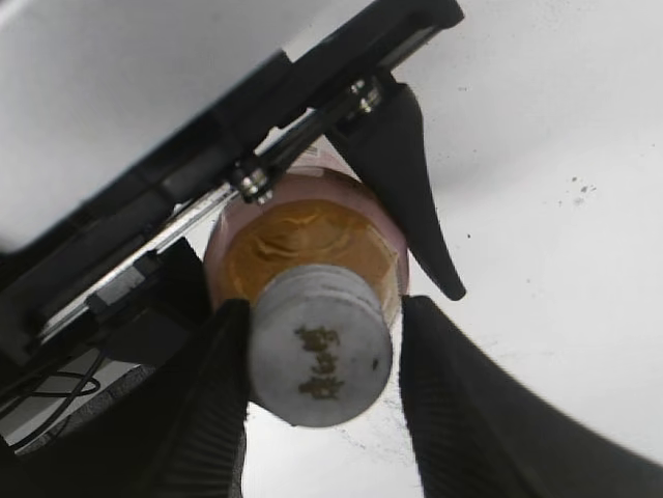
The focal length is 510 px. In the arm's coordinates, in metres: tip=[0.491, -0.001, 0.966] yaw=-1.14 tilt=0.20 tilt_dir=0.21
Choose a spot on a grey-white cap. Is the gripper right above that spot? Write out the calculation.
Grey-white cap: at (322, 358)
Spot straight below the gripper: (329, 336)
Gap right in the picture ≈ -0.002 m
Gap up in the picture ≈ 0.007 m, ignoring height (the point only appears below the landing spot because of the viewpoint)
Picture right, in the arm's axes = (cos(yaw), sin(yaw)) = (cos(-1.14), sin(-1.14)) = (0.418, -0.909)
Picture up, in the arm's axes = (-sin(yaw), cos(yaw)) = (0.909, 0.418)
Move = gap right × picture right + gap up × picture up = -0.002 × (0.418, -0.909) + 0.007 × (0.909, 0.418) = (0.006, 0.005) m
Target = tip + move = (0.491, -0.001) + (0.006, 0.005) = (0.497, 0.004) m
Distance to move = √(0.006² + 0.005²) = 0.008 m
Lined up (within 0.02 m)? 0.008 < 0.02, so yes
